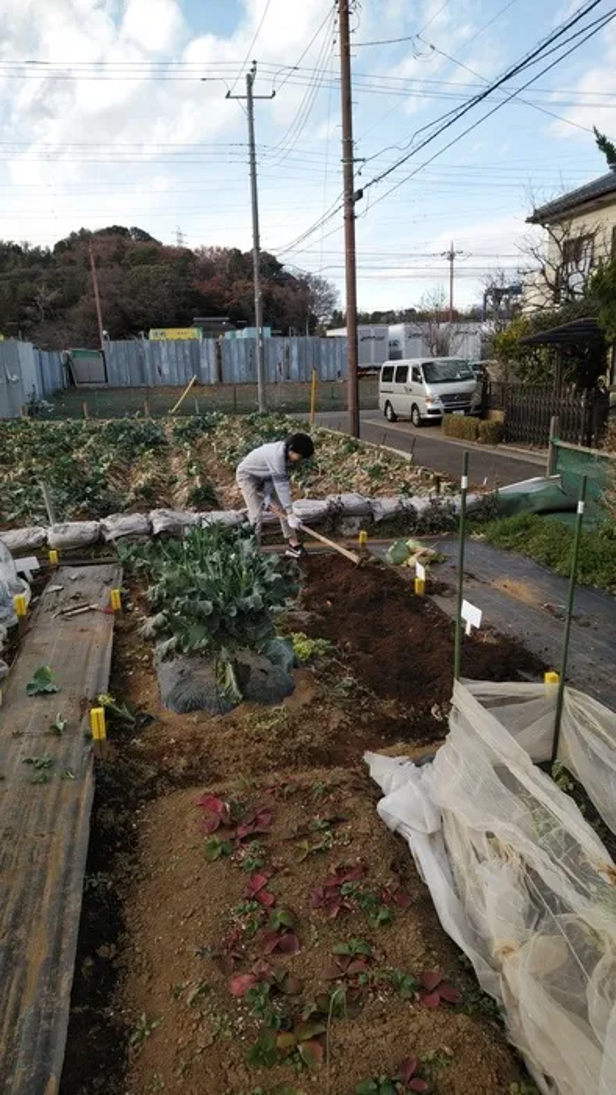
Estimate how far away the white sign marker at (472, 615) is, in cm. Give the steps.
Edges: (467, 601), (467, 635)
Actual size parallel to the image plane ≈ 16.9 cm
Size in the image = 635 − 601 = 34 px
Focal length ≈ 730 px
Distance = focal length × actual size / size in the image = 730 × 16.9 / 34 = 362.9 cm
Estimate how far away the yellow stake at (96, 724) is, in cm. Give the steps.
Edges: (96, 706), (99, 742)
Actual size parallel to the image plane ≈ 18.9 cm
Size in the image = √((99 − 96)² + (742 − 706)²) = 36 px
Distance = focal length × actual size / size in the image = 730 × 18.9 / 36 = 383.2 cm
